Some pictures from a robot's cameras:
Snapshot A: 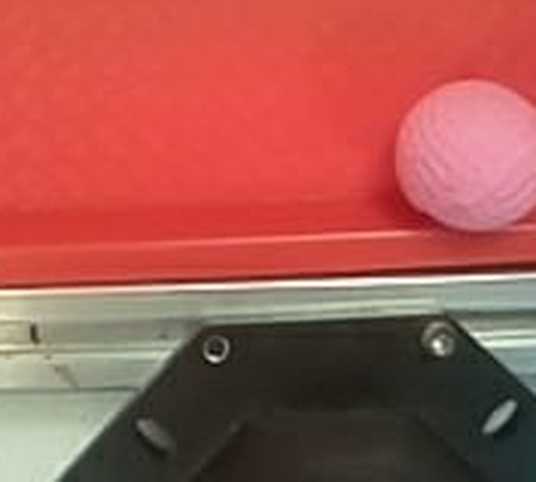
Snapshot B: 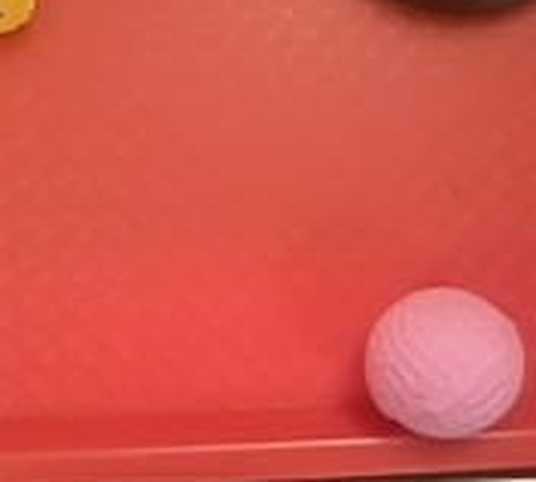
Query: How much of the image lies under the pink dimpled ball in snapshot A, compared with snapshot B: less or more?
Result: More
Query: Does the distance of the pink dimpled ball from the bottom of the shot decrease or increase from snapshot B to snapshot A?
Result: Increase
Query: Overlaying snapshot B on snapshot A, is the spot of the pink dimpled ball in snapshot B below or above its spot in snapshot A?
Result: Below
